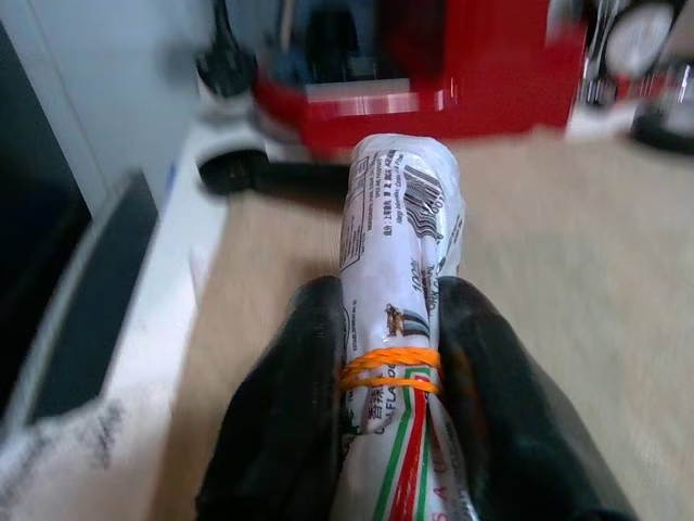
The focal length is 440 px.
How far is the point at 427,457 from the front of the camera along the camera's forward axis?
6.2cm

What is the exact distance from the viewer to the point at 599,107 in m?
0.386

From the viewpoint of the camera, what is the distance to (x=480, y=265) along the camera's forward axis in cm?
22.0

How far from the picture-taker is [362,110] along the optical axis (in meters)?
0.315

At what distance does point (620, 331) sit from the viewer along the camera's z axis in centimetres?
18.0

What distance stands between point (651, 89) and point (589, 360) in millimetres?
354

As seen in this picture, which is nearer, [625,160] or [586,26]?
[625,160]

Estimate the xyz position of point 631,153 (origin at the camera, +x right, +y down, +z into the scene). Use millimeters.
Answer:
(206, -78, 318)

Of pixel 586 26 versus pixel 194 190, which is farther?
pixel 586 26

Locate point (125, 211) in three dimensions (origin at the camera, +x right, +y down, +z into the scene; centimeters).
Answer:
(-21.1, -4.7, 41.5)

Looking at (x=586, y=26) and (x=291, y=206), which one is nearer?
(x=291, y=206)

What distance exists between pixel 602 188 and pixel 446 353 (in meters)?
0.258

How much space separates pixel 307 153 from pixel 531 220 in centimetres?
16.2

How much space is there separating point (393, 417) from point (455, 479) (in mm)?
12

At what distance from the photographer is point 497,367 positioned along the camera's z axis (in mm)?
64

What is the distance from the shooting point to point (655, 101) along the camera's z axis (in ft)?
1.287

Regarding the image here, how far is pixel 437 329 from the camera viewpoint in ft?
0.257
